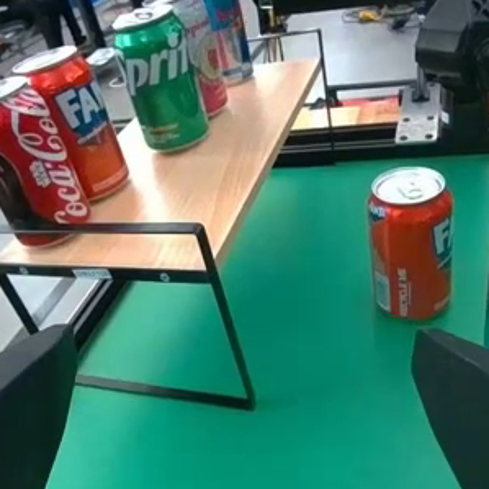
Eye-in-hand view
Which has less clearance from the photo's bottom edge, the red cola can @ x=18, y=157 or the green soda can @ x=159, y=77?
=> The red cola can.
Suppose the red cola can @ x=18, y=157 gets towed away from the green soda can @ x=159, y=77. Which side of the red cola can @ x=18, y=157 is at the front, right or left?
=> Left.
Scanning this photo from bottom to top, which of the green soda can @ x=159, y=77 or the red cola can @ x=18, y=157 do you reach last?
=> The green soda can.
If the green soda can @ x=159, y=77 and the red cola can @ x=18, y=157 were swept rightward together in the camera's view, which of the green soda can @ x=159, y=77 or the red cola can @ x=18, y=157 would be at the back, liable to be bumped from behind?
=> The red cola can.
